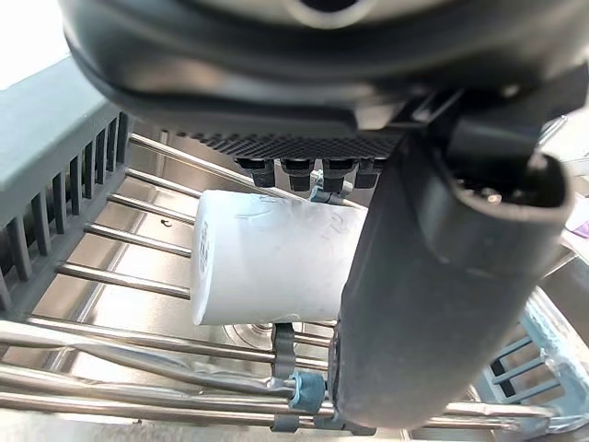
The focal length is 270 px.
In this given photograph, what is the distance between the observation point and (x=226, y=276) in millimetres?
122

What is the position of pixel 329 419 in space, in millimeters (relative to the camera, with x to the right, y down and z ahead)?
(9, 82, 123)

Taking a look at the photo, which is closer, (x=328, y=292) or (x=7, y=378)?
(x=7, y=378)

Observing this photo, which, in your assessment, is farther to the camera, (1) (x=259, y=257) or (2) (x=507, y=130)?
(1) (x=259, y=257)

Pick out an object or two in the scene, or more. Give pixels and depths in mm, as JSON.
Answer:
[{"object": "white cup", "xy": [267, 268], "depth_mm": 129}]

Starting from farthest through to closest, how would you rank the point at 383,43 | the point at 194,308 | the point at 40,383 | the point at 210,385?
the point at 194,308, the point at 210,385, the point at 40,383, the point at 383,43

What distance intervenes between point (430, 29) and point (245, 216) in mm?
104

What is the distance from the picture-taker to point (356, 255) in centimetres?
6.6

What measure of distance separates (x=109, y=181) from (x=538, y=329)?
0.361m

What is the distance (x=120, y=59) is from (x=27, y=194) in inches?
4.68

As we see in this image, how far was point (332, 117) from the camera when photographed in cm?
5.1

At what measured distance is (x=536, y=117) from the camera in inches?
1.84

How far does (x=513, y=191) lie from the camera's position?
50 mm

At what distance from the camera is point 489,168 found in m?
0.049

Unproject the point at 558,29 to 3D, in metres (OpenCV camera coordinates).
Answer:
(0.035, -0.029, 0.038)

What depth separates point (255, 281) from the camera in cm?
12.7

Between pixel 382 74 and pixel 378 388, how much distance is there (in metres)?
0.074

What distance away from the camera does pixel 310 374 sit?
4.79 inches
